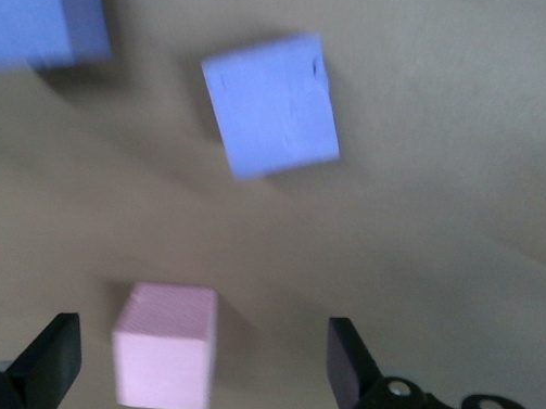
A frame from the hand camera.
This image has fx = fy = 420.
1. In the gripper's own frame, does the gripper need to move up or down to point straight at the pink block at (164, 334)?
down
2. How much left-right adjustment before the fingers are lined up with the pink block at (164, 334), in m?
0.033 m to the left
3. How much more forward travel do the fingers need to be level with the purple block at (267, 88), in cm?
5.5 cm
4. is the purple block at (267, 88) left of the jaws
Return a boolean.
false
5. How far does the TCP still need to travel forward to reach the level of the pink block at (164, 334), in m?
0.101 m
